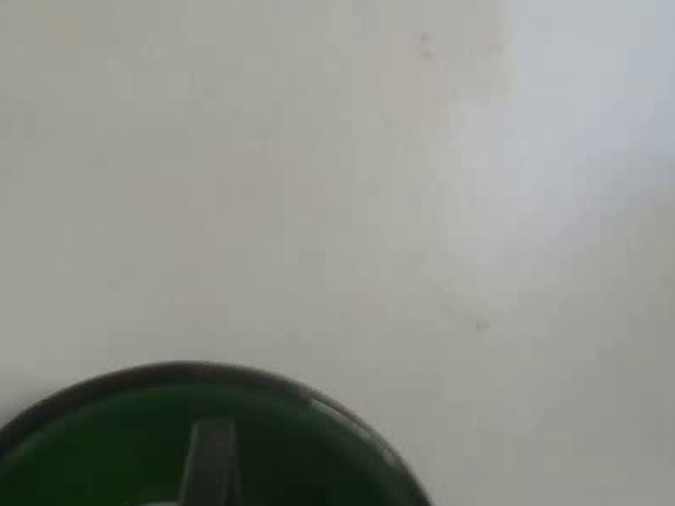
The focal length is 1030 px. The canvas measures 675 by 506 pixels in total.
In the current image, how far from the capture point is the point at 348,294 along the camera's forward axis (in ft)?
1.123

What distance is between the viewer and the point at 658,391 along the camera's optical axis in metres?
0.359

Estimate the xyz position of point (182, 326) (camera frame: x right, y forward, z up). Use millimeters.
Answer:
(-50, 332, -24)

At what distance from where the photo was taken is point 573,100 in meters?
0.360

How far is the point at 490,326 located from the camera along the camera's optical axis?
350 millimetres

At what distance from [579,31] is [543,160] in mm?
46

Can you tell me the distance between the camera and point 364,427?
329 mm

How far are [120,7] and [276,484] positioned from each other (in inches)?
6.30

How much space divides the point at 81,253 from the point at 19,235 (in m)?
0.020

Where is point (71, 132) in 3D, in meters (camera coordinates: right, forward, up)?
(-0.085, 0.329, 0.039)

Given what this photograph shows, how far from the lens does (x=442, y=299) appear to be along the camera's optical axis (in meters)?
0.348

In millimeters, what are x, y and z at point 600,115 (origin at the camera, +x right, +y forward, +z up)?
(89, 361, 47)

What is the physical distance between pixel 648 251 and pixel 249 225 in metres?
0.136

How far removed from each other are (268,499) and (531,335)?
105 millimetres

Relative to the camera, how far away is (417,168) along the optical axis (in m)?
0.349

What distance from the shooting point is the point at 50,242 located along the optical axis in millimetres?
326

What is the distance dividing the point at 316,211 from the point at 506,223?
6.5cm

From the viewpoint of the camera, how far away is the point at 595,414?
355 mm
